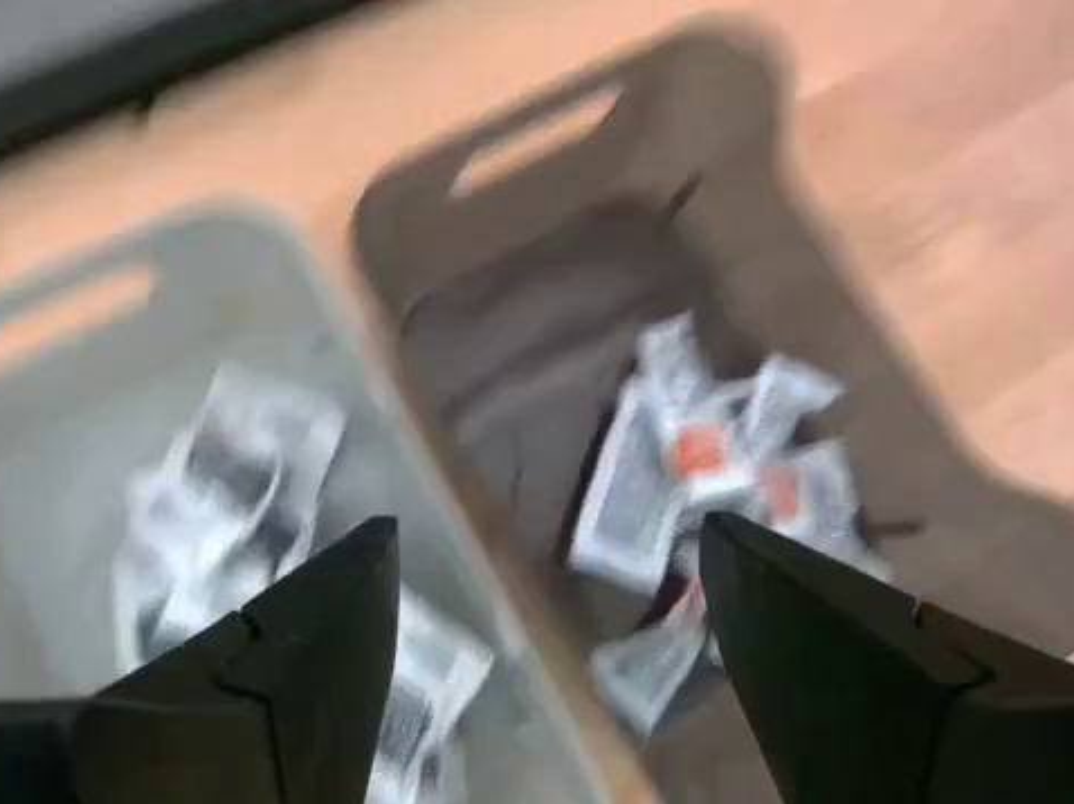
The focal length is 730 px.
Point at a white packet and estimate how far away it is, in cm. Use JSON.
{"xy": [623, 531], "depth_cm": 23.9}
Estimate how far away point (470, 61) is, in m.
0.303
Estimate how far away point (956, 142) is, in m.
0.300
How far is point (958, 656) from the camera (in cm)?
6.3
